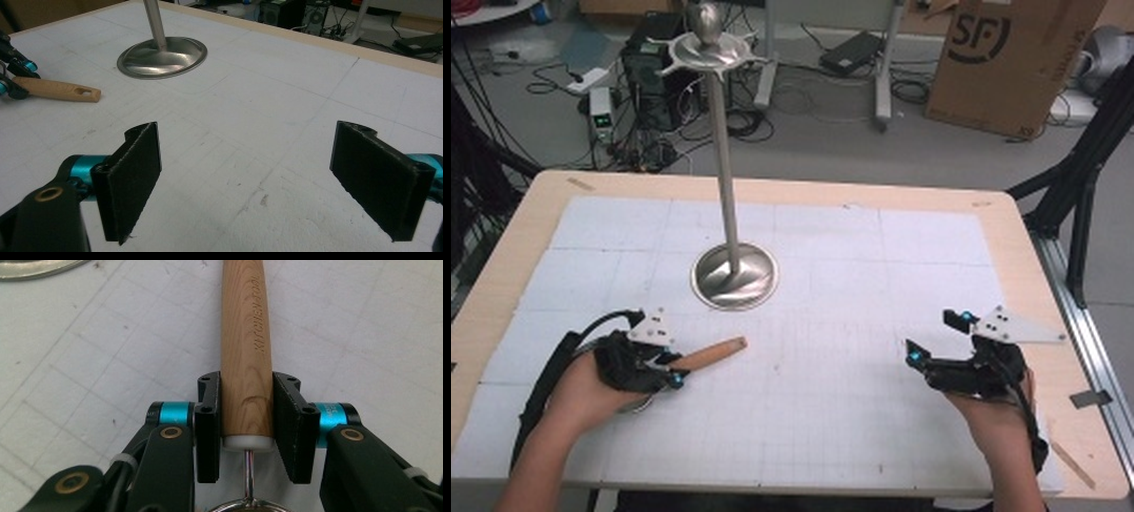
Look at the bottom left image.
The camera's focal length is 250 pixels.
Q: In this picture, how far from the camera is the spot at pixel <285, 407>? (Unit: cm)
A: Somewhere near 7.5 centimeters.
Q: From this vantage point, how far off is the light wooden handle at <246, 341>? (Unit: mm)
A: I'd estimate 87 millimeters.
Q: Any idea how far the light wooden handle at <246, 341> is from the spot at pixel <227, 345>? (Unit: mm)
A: I'd say 7 millimeters.
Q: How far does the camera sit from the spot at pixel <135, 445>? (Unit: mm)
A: The depth is 68 millimeters.
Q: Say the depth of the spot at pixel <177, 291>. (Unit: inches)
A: Approximately 5.2 inches.
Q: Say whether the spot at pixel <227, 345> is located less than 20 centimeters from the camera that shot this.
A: Yes
